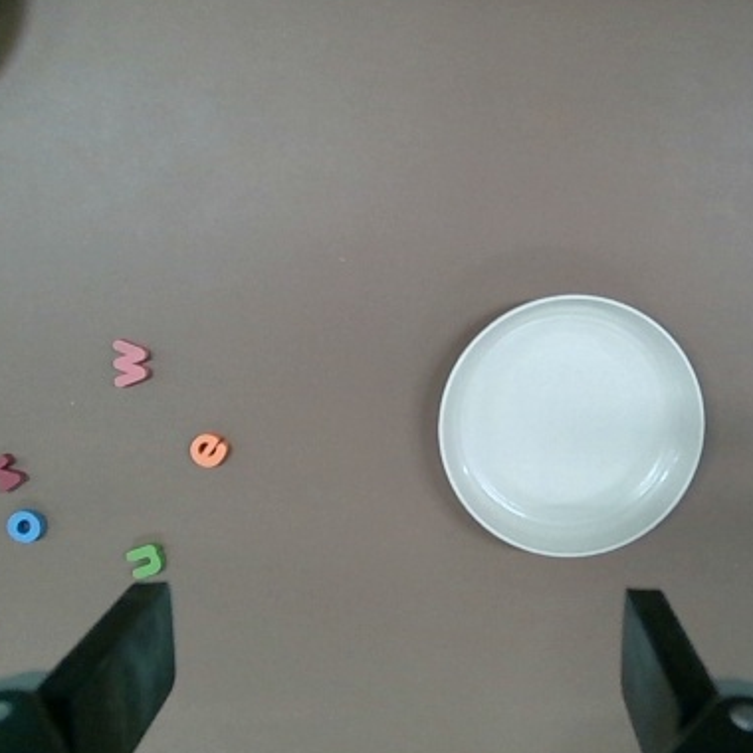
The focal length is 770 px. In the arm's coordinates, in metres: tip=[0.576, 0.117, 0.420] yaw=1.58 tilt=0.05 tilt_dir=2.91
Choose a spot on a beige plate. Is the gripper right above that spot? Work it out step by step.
Beige plate: pixel (569, 423)
Where the gripper would land: (429, 365)
Gap right in the picture ≈ 0.106 m
Gap up in the picture ≈ -0.046 m
Picture right, in the arm's axes = (cos(yaw), sin(yaw)) = (cos(1.58), sin(1.58)) = (-0.009, 1.000)
Picture up, in the arm's axes = (-sin(yaw), cos(yaw)) = (-1.000, -0.009)
Move = gap right · picture right + gap up · picture up = 0.106 · (-0.009, 1.000) + (-0.046) · (-1.000, -0.009) = (0.045, 0.106) m
Target = tip + move = (0.576, 0.117) + (0.045, 0.106) = (0.621, 0.223) m
Length of the move = √(0.045² + 0.106²) = 0.115 m
Lined up (within 0.02 m)? 0.115 ≥ 0.02, so no
